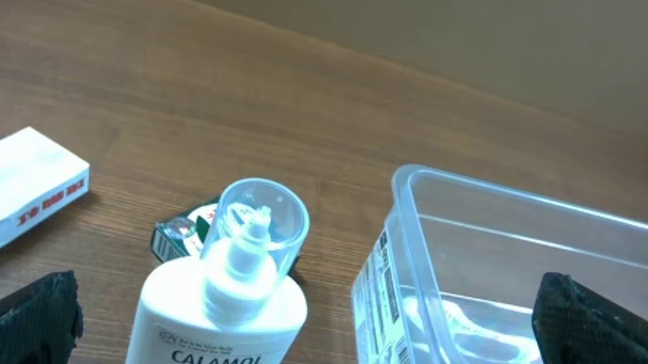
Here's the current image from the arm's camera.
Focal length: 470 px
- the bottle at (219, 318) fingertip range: 7.2 cm
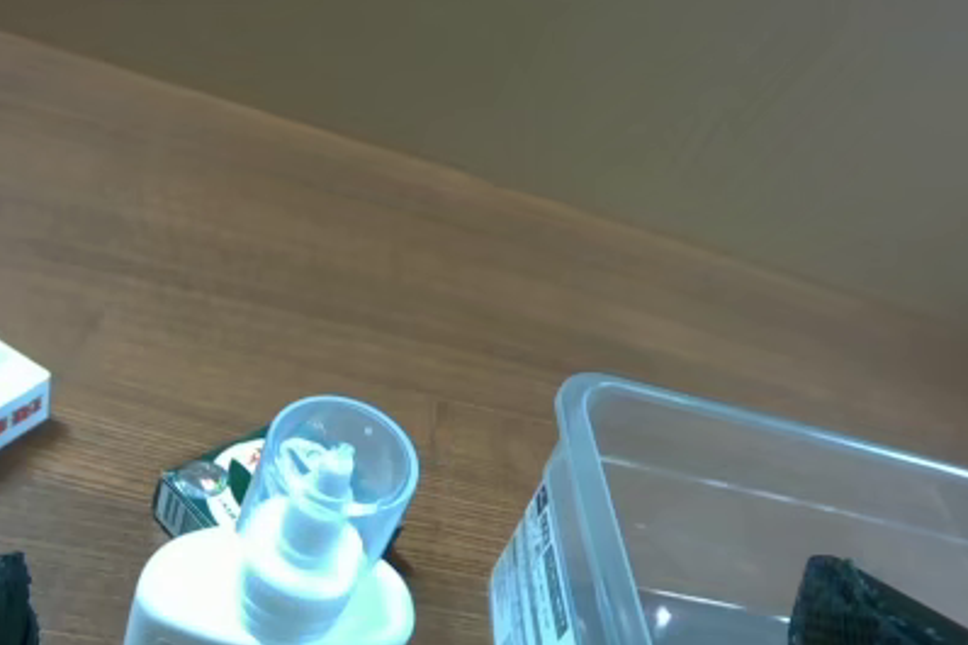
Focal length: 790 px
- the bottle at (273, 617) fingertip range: 6.9 cm
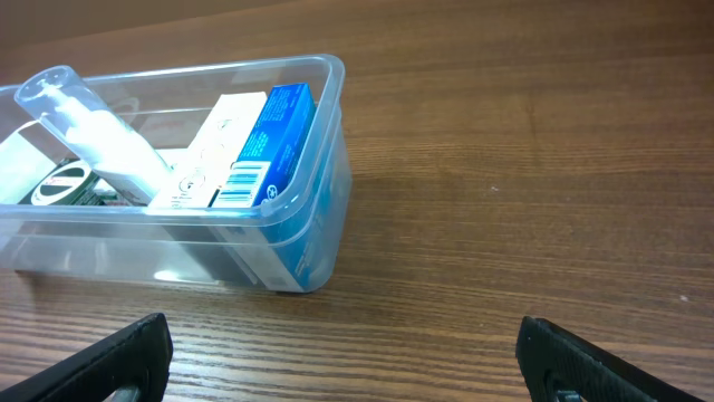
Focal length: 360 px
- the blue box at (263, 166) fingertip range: 12.5 cm
